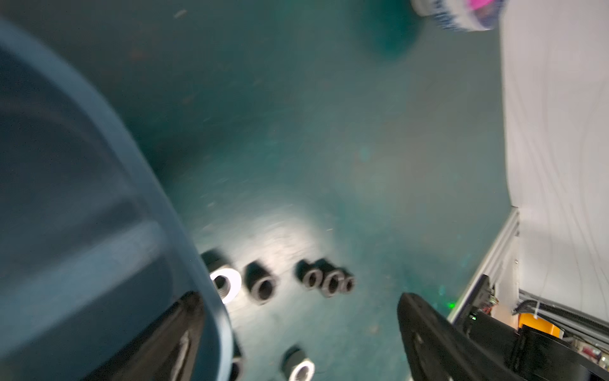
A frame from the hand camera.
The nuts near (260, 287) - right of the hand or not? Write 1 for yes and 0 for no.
0
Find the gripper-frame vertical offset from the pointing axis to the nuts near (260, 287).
down by 5.0 centimetres
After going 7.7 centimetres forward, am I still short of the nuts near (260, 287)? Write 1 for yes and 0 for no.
0
